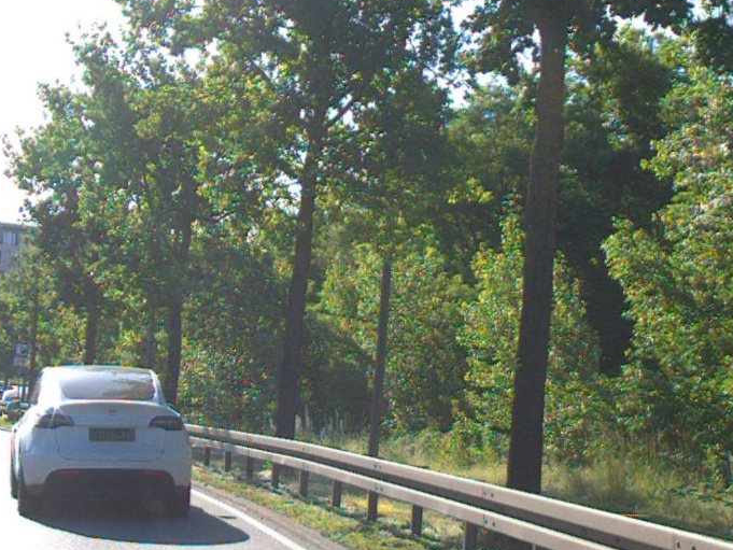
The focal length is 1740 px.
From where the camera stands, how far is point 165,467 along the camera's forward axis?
18124 mm

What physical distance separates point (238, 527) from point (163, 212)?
20461mm

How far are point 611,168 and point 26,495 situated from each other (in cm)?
3298

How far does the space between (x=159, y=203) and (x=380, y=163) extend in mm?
13178

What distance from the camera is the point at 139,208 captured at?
1583 inches

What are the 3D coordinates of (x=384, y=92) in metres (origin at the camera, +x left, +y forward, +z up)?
(-0.25, 25.99, 2.57)

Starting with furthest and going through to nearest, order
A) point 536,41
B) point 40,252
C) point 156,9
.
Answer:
point 40,252, point 156,9, point 536,41

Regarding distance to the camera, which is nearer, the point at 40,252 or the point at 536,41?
the point at 536,41

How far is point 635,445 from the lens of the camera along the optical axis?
29.2 m

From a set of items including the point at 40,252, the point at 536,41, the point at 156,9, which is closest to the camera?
the point at 536,41

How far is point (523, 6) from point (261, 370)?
39.8 metres

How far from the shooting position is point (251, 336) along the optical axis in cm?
5563

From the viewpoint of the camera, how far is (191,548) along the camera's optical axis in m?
15.5

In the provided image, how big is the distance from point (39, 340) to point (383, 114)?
51342 millimetres

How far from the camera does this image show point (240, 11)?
26886mm

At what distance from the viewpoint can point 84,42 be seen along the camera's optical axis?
39.2 metres

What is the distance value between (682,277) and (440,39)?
5.80 metres

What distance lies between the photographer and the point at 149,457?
711 inches

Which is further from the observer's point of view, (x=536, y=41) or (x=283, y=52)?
(x=283, y=52)

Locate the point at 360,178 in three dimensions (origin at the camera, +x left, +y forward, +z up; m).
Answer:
(0.12, 29.21, 1.55)

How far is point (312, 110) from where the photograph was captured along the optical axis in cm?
2476

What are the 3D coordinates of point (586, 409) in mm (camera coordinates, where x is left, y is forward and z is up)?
(-3805, 30457, -2226)
